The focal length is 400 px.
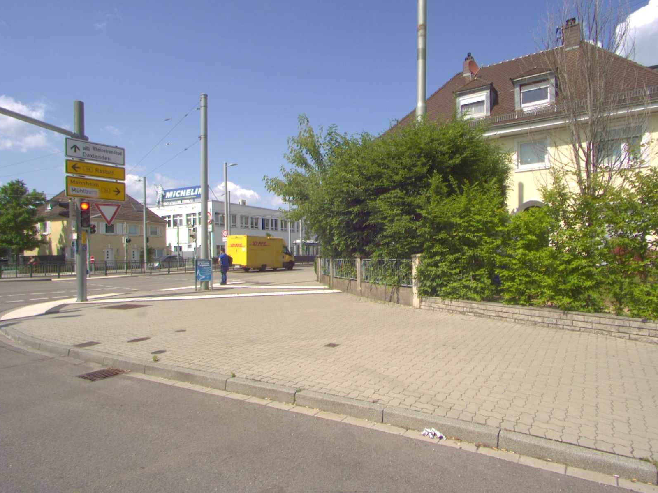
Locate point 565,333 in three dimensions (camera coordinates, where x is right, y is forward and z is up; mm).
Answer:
(3739, 6225, -1321)

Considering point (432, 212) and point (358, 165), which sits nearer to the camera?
point (432, 212)

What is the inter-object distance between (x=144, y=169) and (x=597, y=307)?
45.2ft

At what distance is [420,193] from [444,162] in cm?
101

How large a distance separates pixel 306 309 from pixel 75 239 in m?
41.4

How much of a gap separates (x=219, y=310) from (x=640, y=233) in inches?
349

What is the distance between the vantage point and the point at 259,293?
1434cm

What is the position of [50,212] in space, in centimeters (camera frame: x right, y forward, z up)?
(-3202, 4789, 377)

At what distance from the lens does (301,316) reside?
8896 mm

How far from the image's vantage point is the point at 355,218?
1174 cm

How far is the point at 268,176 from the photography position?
15865mm

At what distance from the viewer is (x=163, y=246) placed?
5690 centimetres

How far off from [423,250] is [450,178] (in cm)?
185

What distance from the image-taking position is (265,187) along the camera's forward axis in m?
16.3

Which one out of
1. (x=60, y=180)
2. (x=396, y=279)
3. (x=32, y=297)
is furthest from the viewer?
(x=32, y=297)

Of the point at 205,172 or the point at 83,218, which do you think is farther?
the point at 83,218

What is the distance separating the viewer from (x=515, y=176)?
1669 cm

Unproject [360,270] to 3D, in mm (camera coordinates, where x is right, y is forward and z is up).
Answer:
(996, 12422, -704)

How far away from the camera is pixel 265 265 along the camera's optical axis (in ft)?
110

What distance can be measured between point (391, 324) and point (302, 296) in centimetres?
593

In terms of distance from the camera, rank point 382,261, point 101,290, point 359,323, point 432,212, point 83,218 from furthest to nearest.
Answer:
point 83,218 > point 101,290 > point 382,261 > point 432,212 > point 359,323

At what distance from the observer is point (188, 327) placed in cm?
805

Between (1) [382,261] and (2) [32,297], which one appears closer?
(1) [382,261]
